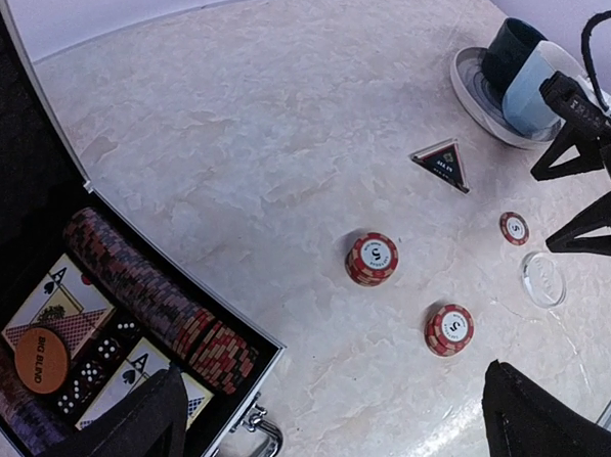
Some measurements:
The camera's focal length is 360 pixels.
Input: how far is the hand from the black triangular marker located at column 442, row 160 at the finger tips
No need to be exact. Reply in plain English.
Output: The black triangular marker located at column 442, row 160 is 323 millimetres away.
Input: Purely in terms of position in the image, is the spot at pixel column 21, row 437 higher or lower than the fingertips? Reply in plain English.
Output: In the image, the spot at pixel column 21, row 437 appears lower than the fingertips.
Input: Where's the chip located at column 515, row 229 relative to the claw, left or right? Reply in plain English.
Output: It's right for the chip located at column 515, row 229.
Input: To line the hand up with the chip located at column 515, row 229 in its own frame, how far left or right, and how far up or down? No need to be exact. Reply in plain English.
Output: The sideways and vertical offset from the gripper's axis to the chip located at column 515, row 229 is 204 millimetres to the right and 88 millimetres down.
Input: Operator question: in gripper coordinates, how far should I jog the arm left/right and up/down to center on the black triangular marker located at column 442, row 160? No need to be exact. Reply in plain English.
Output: The alignment correction needed for the black triangular marker located at column 442, row 160 in the end effector's frame is 123 millimetres to the right and 27 millimetres down.
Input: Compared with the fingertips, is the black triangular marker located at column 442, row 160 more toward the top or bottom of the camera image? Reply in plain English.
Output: The black triangular marker located at column 442, row 160 is nearer the top of the camera image than the fingertips.
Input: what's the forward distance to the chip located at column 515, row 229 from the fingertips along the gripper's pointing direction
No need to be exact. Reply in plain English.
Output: The chip located at column 515, row 229: 252 millimetres.
